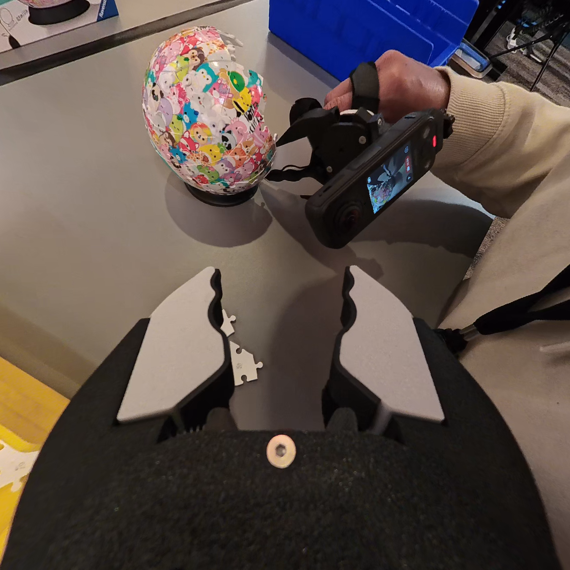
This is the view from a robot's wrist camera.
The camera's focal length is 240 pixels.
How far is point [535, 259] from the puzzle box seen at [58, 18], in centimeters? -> 62.5
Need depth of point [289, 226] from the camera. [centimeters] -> 29.7
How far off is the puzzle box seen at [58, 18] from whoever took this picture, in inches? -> 12.4
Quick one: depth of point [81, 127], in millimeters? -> 284
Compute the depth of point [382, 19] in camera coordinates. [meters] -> 0.321
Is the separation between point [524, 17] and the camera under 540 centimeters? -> yes
